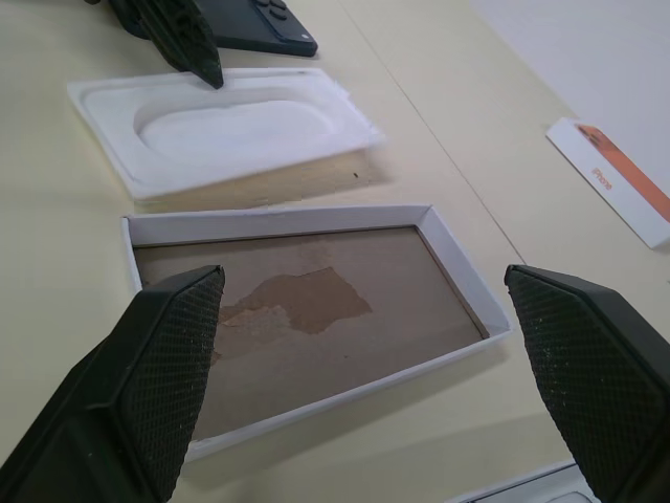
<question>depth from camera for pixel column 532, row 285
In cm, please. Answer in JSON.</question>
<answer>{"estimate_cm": 9}</answer>
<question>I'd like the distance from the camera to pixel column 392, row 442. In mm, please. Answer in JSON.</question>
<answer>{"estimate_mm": 182}</answer>
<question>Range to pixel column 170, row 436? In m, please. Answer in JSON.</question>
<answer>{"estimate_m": 0.07}</answer>
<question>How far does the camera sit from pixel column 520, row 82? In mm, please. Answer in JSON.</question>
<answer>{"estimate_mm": 609}</answer>
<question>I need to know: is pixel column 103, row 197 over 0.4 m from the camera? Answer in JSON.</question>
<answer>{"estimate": false}</answer>
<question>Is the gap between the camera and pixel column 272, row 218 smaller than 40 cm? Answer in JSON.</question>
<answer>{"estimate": true}</answer>
